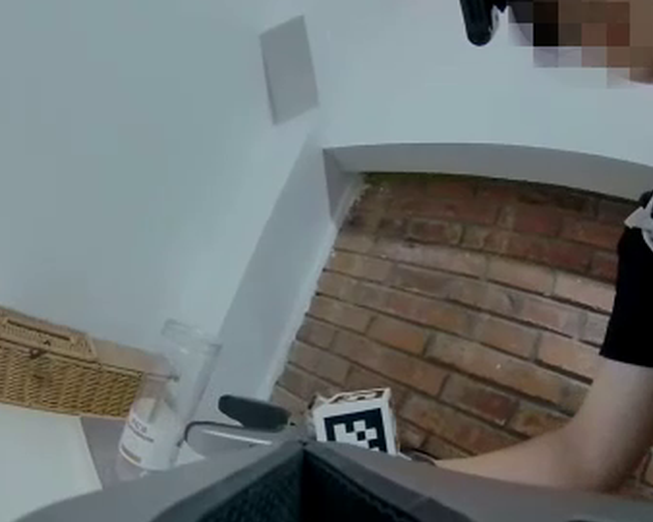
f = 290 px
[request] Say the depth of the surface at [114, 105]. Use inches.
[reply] 17 in
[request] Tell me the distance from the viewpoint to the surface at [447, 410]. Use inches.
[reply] 17 in
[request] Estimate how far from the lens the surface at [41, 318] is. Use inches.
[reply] 14 in
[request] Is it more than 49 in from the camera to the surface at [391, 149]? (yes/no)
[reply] no
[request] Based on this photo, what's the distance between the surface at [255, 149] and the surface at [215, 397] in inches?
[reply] 22 in
